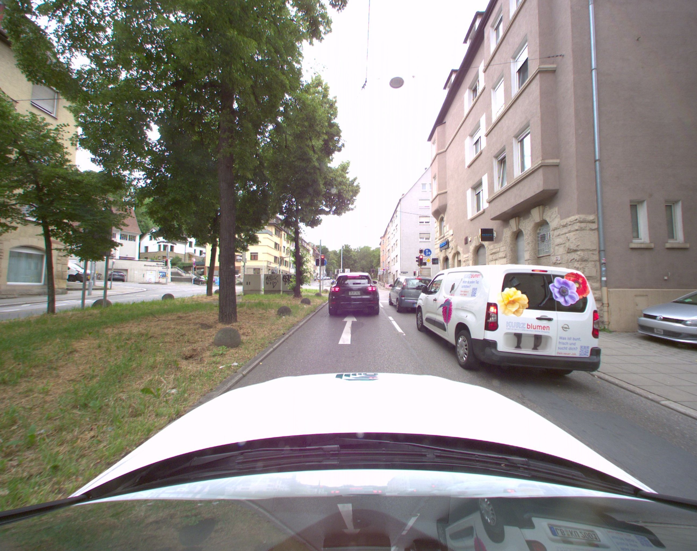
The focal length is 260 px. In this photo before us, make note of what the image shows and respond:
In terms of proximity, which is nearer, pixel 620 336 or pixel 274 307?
pixel 620 336

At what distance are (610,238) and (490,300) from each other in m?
6.92

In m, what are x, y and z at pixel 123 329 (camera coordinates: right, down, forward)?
(-5.05, 1.22, 5.72)

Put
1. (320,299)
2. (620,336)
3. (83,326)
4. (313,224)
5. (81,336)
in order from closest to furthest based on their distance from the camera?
(81,336) < (83,326) < (620,336) < (320,299) < (313,224)

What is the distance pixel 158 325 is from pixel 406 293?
8299 mm

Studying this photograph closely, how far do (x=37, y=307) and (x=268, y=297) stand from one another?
9.74m

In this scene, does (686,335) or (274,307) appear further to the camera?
(274,307)

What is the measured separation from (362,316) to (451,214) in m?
12.6

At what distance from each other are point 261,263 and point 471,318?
5144cm

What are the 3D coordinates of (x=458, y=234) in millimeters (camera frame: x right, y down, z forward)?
(7048, -2587, 17471)

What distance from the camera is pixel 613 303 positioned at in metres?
7.52

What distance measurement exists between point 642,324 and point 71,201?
1503cm

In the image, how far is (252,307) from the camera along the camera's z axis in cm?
976

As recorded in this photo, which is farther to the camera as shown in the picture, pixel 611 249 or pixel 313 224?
pixel 313 224

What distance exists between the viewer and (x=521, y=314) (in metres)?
3.87

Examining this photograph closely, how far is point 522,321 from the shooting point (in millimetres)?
3855

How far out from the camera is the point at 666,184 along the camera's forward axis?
7.80 metres

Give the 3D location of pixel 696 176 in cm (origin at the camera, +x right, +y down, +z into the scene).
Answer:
(1029, -287, 782)

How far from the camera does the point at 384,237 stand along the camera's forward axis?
6829cm

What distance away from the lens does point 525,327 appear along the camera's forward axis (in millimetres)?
3820

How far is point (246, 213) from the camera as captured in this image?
952cm

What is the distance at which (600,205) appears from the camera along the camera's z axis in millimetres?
7726

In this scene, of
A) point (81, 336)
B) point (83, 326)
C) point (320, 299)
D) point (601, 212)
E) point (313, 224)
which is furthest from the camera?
point (313, 224)
